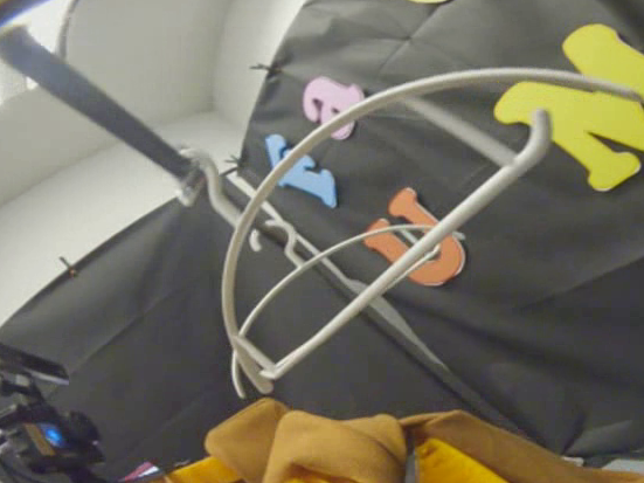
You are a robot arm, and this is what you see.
Pick the farther one: pixel (517, 321) or pixel (560, 135).
Answer: pixel (517, 321)
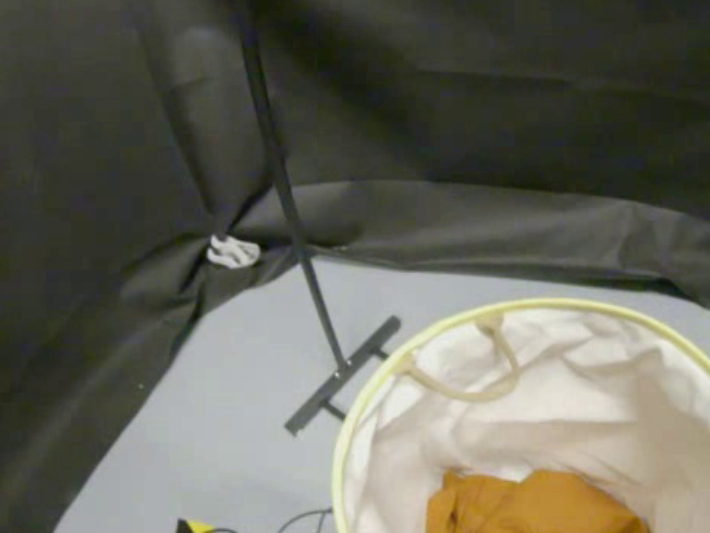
Pick the farther one: pixel (270, 522) or pixel (478, 245).
Answer: pixel (478, 245)
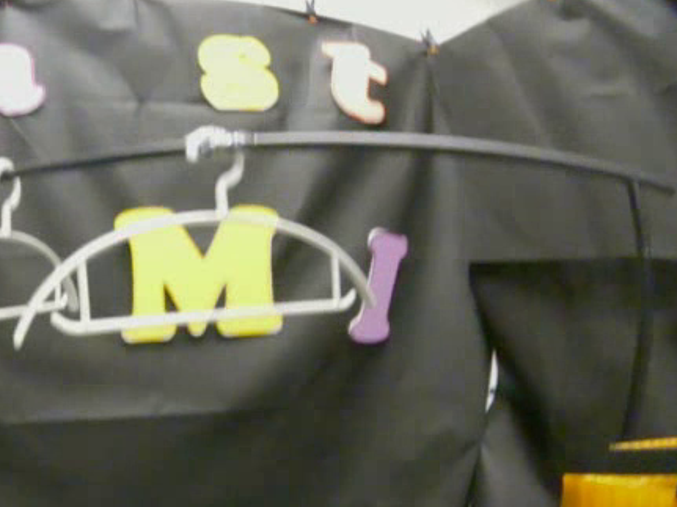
Pick the farther one: pixel (421, 498) or pixel (21, 99).
Answer: pixel (421, 498)
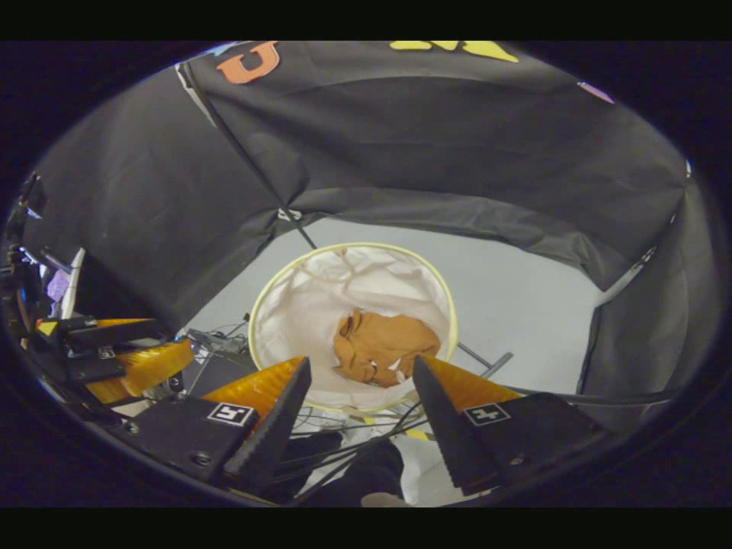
Pick the farther one: pixel (481, 435) or pixel (296, 200).
Answer: pixel (296, 200)
